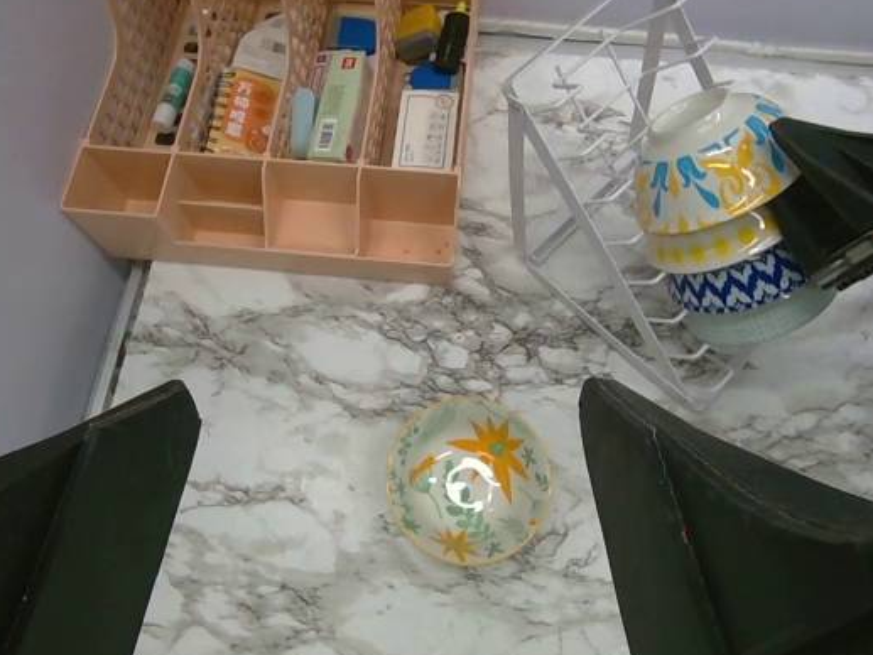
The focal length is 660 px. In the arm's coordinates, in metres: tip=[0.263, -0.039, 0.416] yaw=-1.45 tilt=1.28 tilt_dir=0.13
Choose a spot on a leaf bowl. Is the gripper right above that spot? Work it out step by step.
Leaf bowl: pixel (468, 481)
Where the gripper would land: (427, 532)
Offset right in the image ≈ 0.033 m
Offset up in the image ≈ 0.040 m
Image right, in the arm's axes = (cos(yaw), sin(yaw)) = (cos(-1.45), sin(-1.45)) = (0.121, -0.993)
Image up, in the arm's axes = (-sin(yaw), cos(yaw)) = (0.993, 0.121)
Move = offset right × image right + offset up × image up = 0.033 × (0.121, -0.993) + 0.040 × (0.993, 0.121) = (0.044, -0.028) m
New position = tip + move = (0.263, -0.039) + (0.044, -0.028) = (0.307, -0.067) m
Distance to move = √(0.044² + (-0.028)²) = 0.052 m
Lined up (within 0.02 m)? 0.052 ≥ 0.02, so no
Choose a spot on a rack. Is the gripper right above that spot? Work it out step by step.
Rack: pixel (515, 184)
Where the gripper would land: (427, 532)
Offset right in the image ≈ 0.074 m
Offset up in the image ≈ 0.246 m
Image right, in the arm's axes = (cos(yaw), sin(yaw)) = (cos(-1.45), sin(-1.45)) = (0.121, -0.993)
Image up, in the arm's axes = (-sin(yaw), cos(yaw)) = (0.993, 0.121)
Move = offset right × image right + offset up × image up = 0.074 × (0.121, -0.993) + 0.246 × (0.993, 0.121) = (0.253, -0.044) m
New position = tip + move = (0.263, -0.039) + (0.253, -0.044) = (0.516, -0.083) m
Distance to move = √(0.253² + (-0.044)²) = 0.257 m
Lined up (within 0.02 m)? 0.257 ≥ 0.02, so no
